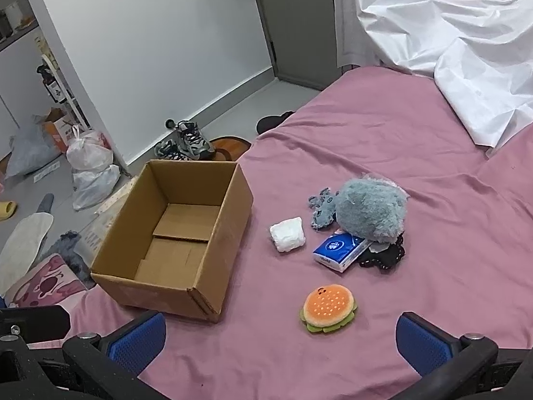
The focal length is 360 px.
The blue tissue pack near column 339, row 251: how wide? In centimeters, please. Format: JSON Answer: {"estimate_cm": 5.0}
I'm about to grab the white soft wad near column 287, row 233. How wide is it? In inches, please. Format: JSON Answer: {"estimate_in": 1.6}
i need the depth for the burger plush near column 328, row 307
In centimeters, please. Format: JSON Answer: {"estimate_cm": 37.2}
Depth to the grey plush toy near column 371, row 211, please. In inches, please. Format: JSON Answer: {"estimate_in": 15.1}
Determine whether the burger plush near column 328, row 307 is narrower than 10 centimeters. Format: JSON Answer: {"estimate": true}
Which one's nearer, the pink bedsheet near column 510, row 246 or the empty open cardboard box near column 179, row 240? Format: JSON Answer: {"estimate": "pink bedsheet"}
